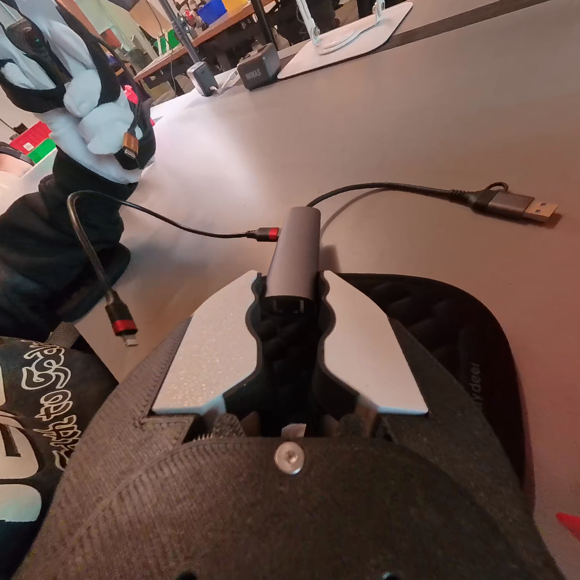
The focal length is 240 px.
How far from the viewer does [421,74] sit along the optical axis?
0.965ft

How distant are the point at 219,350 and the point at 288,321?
85 millimetres

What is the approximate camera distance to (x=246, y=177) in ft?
1.098

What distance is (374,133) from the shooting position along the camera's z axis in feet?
0.883

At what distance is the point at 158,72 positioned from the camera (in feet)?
7.972

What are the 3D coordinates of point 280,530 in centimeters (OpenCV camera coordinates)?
(-0.2, 4.0, 4.1)

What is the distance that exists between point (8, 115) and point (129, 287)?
7257 millimetres

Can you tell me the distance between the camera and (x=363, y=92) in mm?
329

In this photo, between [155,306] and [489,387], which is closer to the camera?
[489,387]

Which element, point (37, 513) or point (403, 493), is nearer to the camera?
point (403, 493)

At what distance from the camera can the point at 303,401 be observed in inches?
5.14

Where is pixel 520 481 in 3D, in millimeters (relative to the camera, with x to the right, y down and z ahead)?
(86, 71, 91)

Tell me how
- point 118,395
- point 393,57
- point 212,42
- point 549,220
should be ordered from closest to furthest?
point 118,395, point 549,220, point 393,57, point 212,42

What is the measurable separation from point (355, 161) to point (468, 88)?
0.131 metres

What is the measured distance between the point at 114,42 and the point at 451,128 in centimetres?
673.2

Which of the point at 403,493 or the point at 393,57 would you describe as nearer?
the point at 403,493

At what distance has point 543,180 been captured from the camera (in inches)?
6.41

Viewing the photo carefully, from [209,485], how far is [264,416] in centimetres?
9.5

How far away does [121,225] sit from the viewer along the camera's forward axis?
34.2cm

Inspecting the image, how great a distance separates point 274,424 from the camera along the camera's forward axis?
5.14 inches

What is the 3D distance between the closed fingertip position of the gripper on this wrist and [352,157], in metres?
0.190

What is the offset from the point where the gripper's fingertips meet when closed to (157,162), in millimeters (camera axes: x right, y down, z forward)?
(-294, -275, 395)

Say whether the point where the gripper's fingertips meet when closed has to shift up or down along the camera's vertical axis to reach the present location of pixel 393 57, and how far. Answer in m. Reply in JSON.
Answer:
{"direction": "up", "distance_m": 0.325}

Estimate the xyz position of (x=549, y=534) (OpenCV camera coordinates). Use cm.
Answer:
(9.5, 9.0, 9.0)

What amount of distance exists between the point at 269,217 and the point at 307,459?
0.805 ft

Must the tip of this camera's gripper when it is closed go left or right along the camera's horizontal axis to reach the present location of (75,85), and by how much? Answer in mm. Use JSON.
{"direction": "left", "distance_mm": 187}

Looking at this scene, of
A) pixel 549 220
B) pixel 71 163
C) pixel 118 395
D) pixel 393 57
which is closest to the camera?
pixel 118 395
